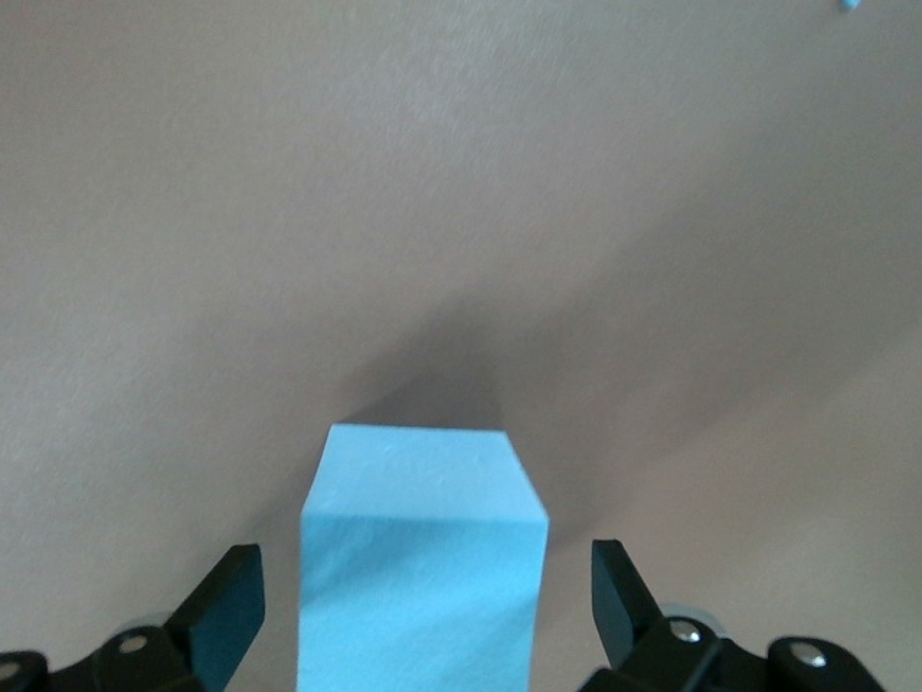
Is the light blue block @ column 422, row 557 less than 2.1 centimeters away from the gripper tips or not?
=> no
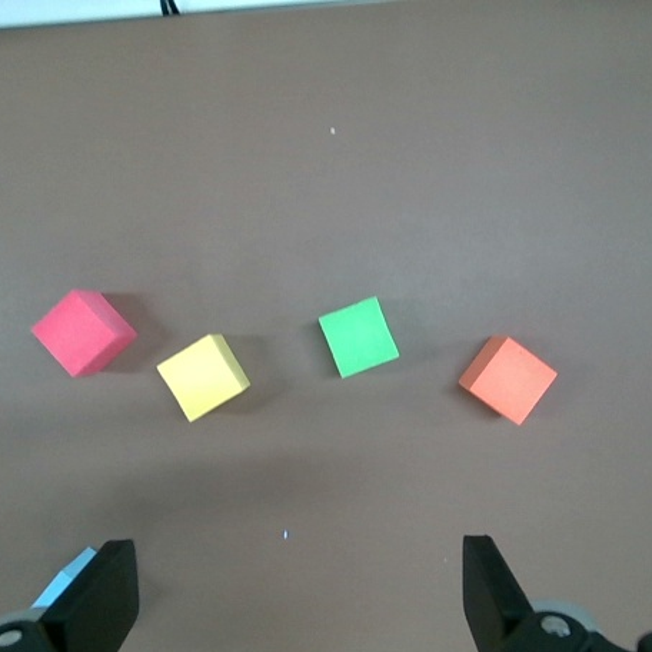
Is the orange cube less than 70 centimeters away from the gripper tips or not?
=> yes
